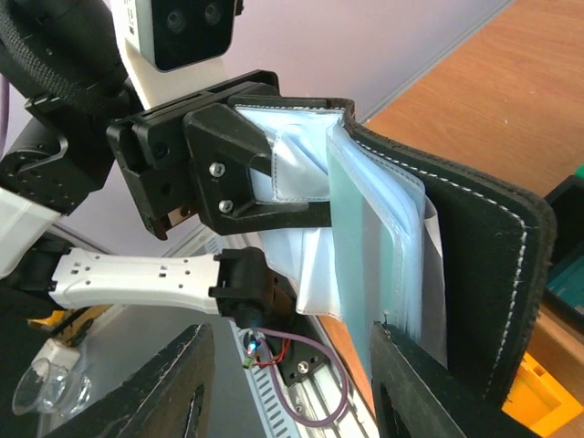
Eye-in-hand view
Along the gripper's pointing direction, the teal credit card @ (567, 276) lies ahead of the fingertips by 23.7 cm.
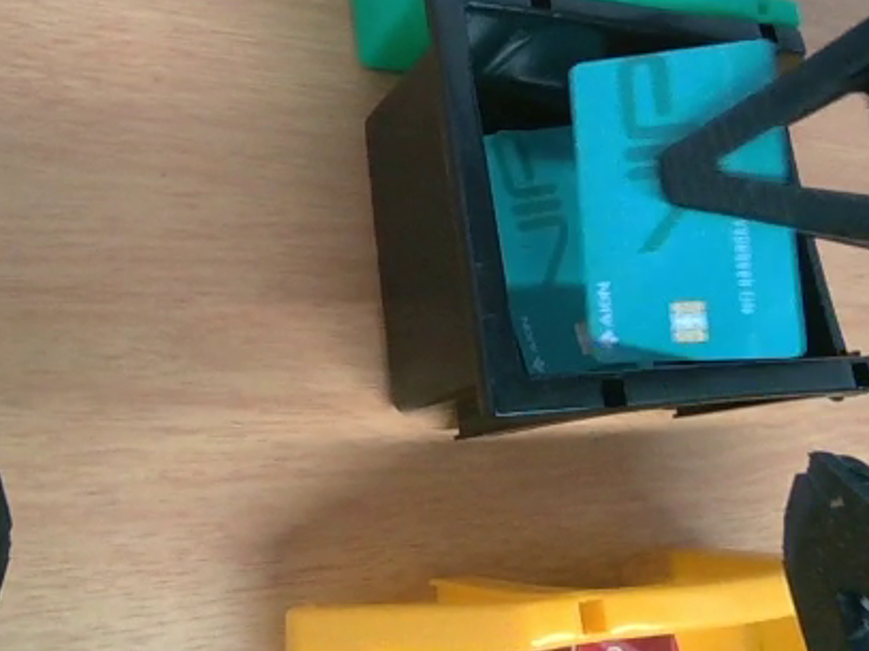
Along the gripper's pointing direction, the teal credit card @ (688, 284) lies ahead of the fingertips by 12.2 cm.
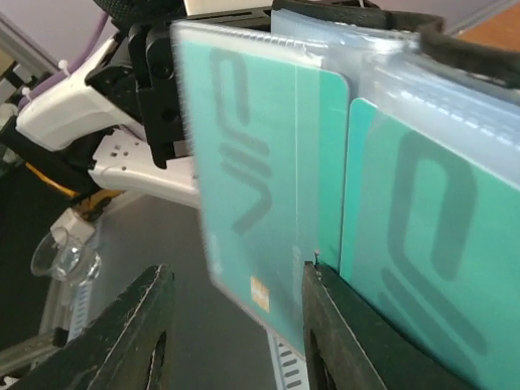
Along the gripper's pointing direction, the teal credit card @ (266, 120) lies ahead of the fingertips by 1.4 cm.
